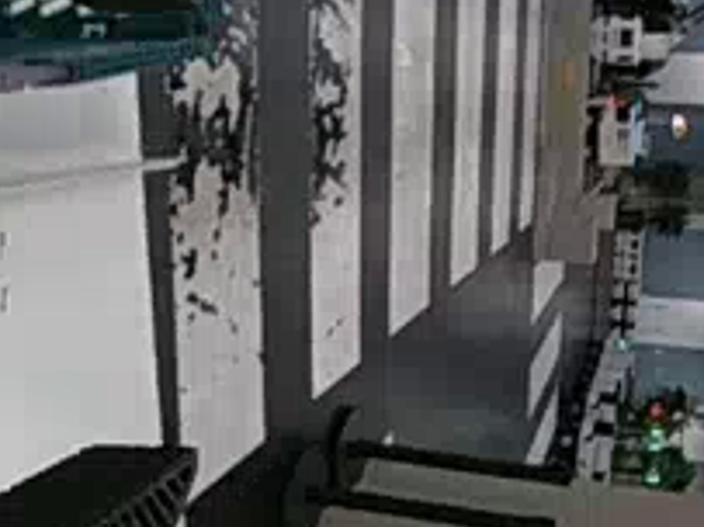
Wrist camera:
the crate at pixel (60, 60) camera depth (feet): 1
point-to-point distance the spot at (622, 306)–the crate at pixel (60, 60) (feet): 47
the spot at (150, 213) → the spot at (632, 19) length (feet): 26
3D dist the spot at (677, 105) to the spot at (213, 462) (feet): 43
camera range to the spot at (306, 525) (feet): 9
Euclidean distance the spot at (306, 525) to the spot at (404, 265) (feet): 4
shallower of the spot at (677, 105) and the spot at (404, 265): spot at (404, 265)
